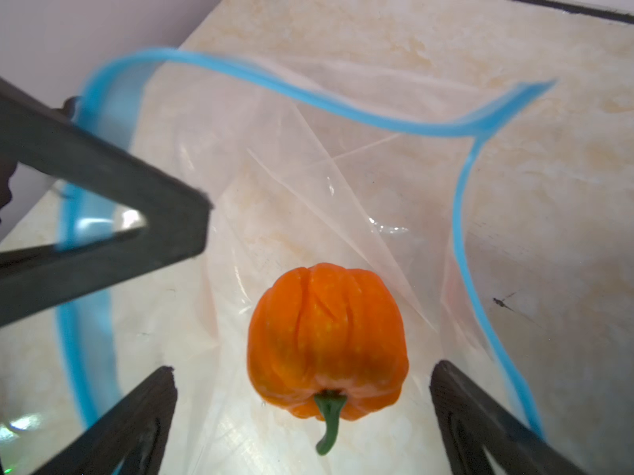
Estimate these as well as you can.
The pumpkin at pixel <327, 341> has a width of 7 centimeters.
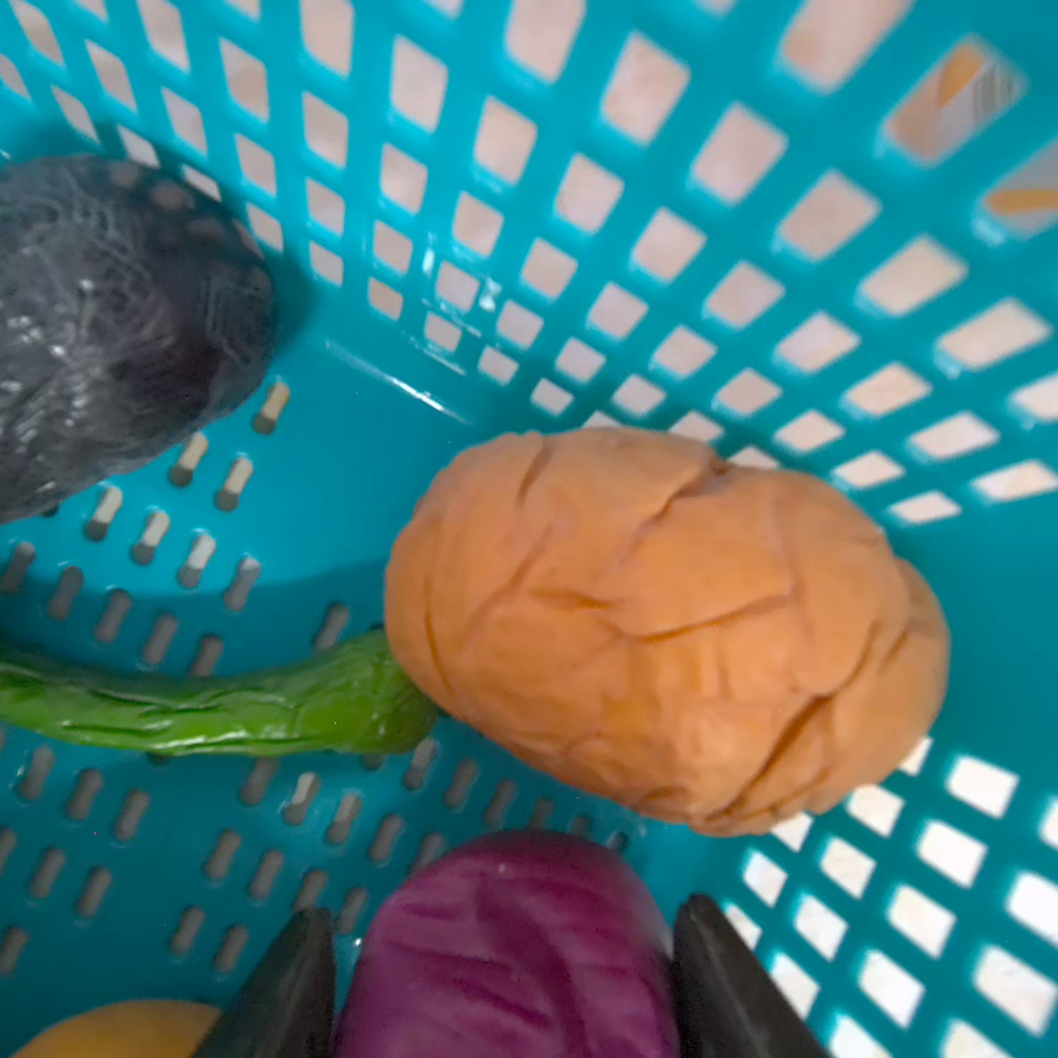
The tan potato at pixel <670, 621> has a width of 4 centimeters.
